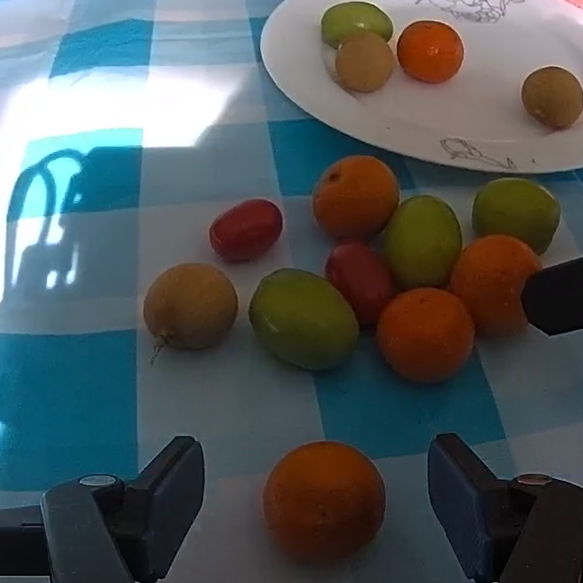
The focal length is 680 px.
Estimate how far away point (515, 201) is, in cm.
23.6
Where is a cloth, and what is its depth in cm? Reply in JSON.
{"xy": [43, 138], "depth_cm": 28.9}
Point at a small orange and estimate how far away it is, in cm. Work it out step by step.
Position in the image: (425, 326)
Opposite edges: (392, 300), (461, 369)
Apparent size = √((461 − 392)² + (369 − 300)²) = 98 px
True size ≈ 3.0 cm
Distance = focal length × true size ÷ apparent size = 680 × 3.0 ÷ 98 = 20.8 cm
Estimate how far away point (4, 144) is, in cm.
28.8
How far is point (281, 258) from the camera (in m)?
0.245
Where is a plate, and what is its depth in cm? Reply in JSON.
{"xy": [470, 122], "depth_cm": 30.0}
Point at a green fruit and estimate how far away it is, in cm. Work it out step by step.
Position in the image: (305, 322)
Opposite edges: (262, 279), (343, 360)
Apparent size = √((343 − 262)² + (360 − 279)²) = 115 px
True size ≈ 3.5 cm
Distance = focal length × true size ÷ apparent size = 680 × 3.5 ÷ 115 = 20.7 cm
